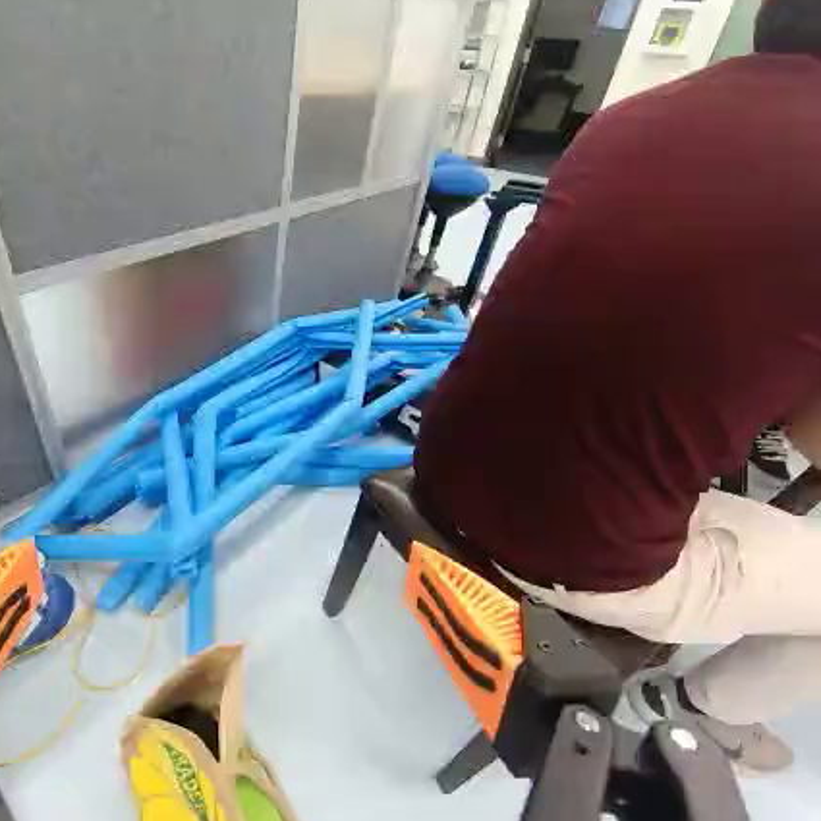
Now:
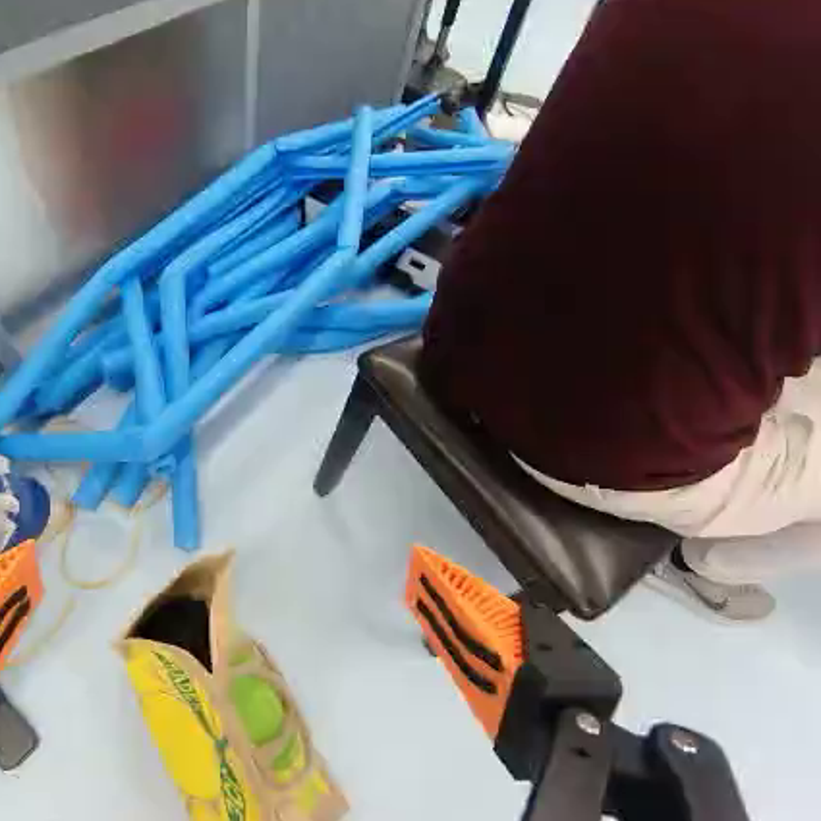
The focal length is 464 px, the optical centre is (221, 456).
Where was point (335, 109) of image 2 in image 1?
[343, 301]
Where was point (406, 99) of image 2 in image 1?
[402, 296]
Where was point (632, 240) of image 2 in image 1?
[548, 390]
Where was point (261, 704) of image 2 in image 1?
[266, 820]
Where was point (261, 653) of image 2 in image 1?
[266, 771]
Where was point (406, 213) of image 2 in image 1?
[403, 378]
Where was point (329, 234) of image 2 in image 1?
[338, 390]
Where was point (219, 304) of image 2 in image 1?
[243, 438]
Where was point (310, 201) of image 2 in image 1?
[323, 365]
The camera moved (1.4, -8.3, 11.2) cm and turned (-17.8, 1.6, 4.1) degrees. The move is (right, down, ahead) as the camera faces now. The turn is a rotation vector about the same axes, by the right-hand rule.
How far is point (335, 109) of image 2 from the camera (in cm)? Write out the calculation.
Same point in image 1: (343, 301)
Lens distortion: small
Corrected for the turn = (343, 301) rotated by (17.8, -1.6, -4.1) degrees = (331, 107)
Parallax in x = 331 - 335 = -4 px, too small to triangulate
Estimated depth ≈ 150.5 cm
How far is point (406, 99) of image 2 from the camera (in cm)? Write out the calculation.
Same point in image 1: (402, 296)
Lens distortion: small
Corrected for the turn = (402, 296) rotated by (17.8, -1.6, -4.1) degrees = (399, 96)
Parallax in x = 399 - 406 = -7 px, too small to triangulate
Estimated depth ≈ 183.7 cm
